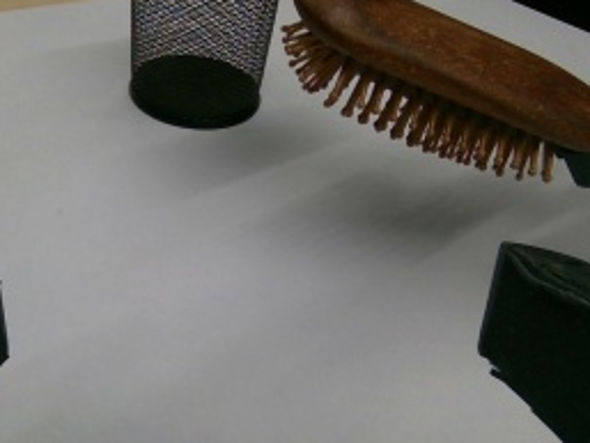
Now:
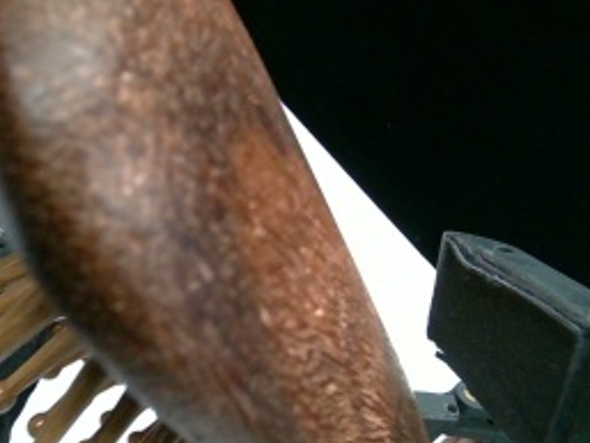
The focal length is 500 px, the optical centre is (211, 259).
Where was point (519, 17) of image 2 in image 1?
out of view
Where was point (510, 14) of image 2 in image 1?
out of view
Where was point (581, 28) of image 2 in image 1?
out of view
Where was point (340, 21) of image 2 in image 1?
out of view
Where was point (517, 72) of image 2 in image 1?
out of view
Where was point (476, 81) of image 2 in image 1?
out of view
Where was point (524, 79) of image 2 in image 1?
out of view
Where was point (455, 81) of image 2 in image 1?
out of view
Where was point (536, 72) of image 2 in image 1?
out of view
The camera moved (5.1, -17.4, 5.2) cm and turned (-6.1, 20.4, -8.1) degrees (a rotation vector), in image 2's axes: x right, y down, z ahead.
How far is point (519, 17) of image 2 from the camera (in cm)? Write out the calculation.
In image 1: out of view, so can't triangulate
Estimated depth ≈ 82.3 cm
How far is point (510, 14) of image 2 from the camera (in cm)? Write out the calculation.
In image 1: out of view, so can't triangulate
Estimated depth ≈ 82.9 cm
